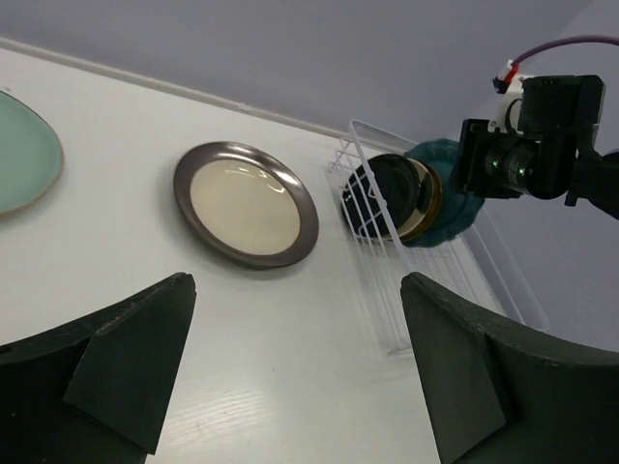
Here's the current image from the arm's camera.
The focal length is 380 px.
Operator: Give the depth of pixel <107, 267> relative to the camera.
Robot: about 405 millimeters
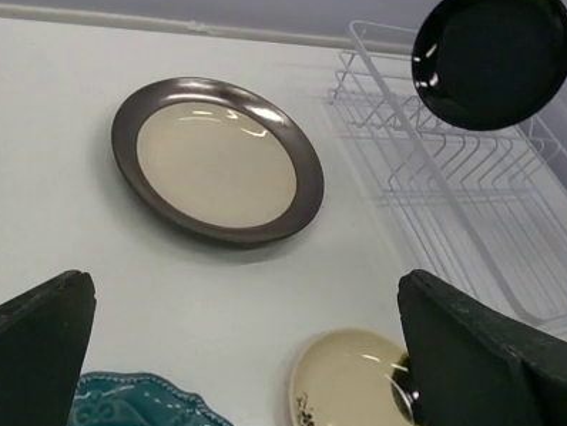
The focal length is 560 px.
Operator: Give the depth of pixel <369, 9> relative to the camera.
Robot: about 856 millimeters
